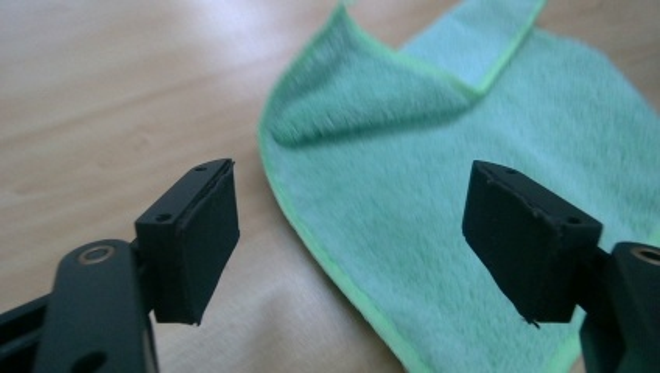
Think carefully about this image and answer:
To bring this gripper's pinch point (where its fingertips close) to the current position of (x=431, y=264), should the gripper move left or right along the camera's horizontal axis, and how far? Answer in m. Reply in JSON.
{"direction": "right", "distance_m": 0.037}

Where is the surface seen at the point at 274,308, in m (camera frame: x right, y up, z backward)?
(-0.024, -0.052, -0.144)

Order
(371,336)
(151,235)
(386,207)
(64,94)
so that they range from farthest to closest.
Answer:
1. (64,94)
2. (386,207)
3. (371,336)
4. (151,235)

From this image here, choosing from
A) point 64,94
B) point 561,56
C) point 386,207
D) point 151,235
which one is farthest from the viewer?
point 561,56

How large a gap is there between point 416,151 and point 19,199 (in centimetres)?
20.6

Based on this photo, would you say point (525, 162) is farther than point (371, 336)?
Yes

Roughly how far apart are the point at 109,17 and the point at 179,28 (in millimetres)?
55

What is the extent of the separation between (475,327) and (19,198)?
22.5cm

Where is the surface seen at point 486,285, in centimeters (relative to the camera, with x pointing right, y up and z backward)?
(7.0, -4.4, -15.2)

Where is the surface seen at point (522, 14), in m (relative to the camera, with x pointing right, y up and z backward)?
(0.148, 0.133, -0.258)

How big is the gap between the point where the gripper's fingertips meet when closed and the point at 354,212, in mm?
58

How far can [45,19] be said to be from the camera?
9.59 inches

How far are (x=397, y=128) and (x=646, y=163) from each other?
142mm

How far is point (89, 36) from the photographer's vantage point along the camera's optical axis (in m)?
0.235

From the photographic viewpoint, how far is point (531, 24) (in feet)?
0.834

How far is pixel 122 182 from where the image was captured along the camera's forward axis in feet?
0.572

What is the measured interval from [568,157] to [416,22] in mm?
144

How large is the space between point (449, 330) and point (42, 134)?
0.770 feet

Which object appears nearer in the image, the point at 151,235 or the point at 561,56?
the point at 151,235

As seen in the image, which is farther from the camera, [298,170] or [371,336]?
[298,170]

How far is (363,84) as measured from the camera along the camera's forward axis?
0.645 feet

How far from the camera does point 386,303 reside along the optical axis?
146mm

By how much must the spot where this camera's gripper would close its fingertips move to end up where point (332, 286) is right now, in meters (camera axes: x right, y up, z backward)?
(-0.009, -0.042, -0.038)

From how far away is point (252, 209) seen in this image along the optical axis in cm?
16.8

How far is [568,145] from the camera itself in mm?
195

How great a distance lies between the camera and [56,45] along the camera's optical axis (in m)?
0.229

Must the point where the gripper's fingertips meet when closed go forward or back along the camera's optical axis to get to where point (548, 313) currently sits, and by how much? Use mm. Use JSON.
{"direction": "back", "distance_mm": 34}
